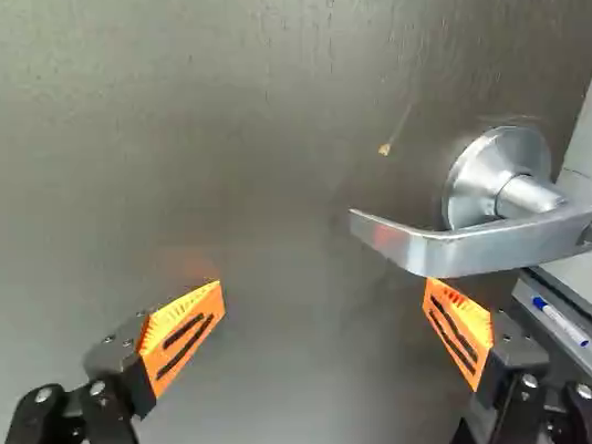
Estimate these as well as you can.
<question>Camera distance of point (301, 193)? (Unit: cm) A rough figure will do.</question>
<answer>21 cm or so.</answer>
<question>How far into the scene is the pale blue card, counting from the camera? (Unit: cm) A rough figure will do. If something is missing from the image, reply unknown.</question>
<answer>unknown</answer>
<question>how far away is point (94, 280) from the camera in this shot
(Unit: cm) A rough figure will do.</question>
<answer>Estimated at 21 cm.</answer>
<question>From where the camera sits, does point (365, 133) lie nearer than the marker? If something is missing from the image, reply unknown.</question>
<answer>Yes</answer>
